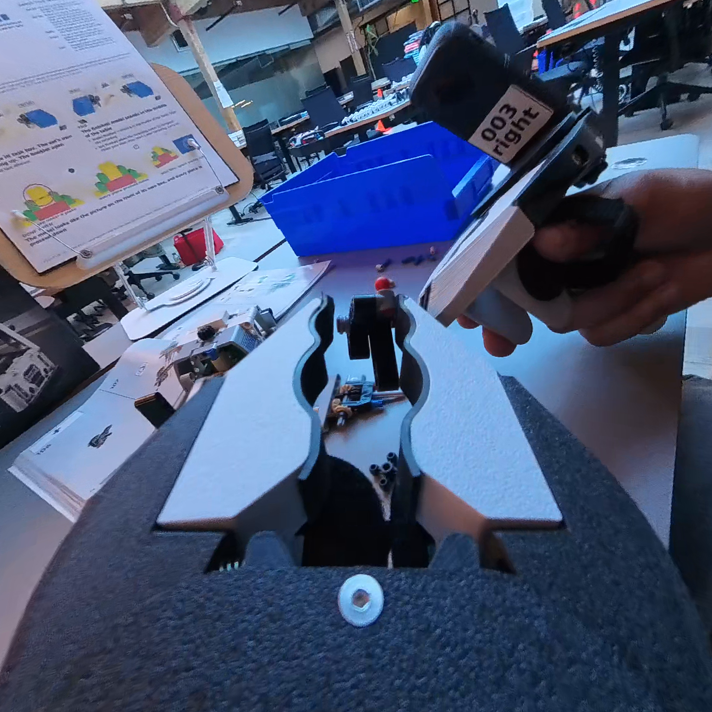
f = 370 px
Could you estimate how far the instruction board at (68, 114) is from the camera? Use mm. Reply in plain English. Somewhere near 493 mm.
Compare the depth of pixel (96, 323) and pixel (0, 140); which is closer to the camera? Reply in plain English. Pixel (0, 140).
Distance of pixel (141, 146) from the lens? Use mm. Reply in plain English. 520 mm or so.
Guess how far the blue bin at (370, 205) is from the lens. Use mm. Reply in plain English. About 455 mm from the camera.
